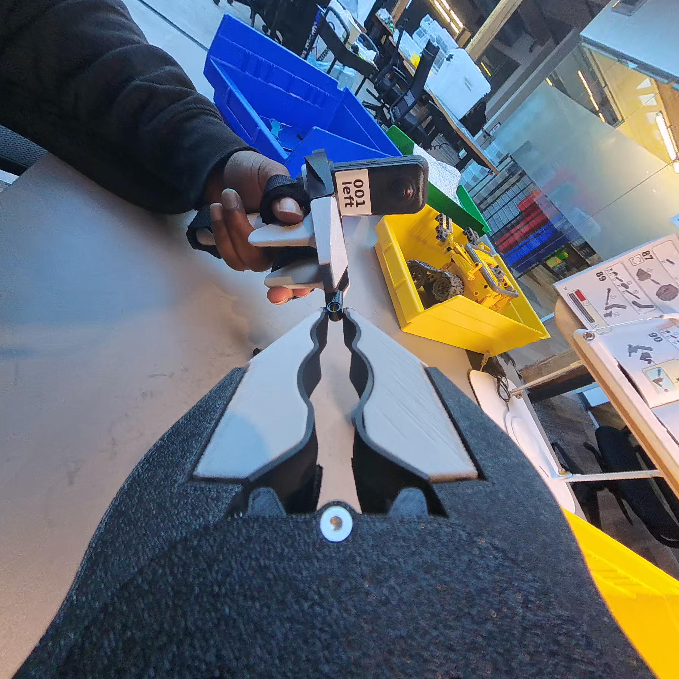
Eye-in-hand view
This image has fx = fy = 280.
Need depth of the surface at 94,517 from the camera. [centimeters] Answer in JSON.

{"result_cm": 15.2}

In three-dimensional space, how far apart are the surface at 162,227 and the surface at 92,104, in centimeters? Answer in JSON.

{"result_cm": 9.8}

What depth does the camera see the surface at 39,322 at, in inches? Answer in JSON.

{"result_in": 7.1}

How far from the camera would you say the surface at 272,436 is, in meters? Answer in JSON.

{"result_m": 0.072}

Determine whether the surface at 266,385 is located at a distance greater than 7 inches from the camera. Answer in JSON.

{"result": false}

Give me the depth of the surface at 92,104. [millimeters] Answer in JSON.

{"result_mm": 231}

